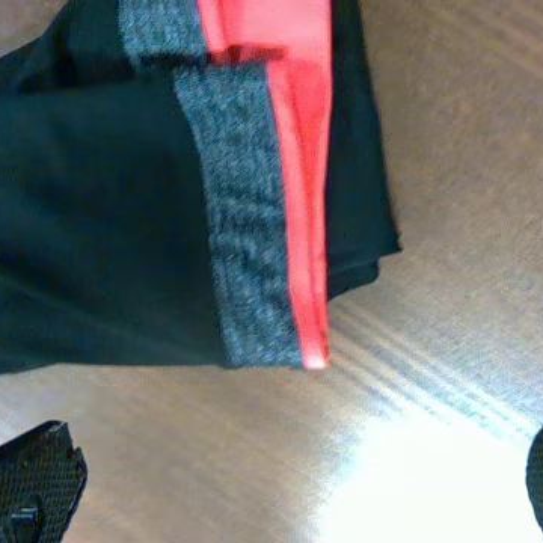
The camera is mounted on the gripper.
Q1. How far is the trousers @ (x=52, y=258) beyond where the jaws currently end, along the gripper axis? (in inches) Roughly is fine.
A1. 5 inches

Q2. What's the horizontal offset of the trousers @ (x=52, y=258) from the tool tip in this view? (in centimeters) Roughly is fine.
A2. left: 12 centimeters

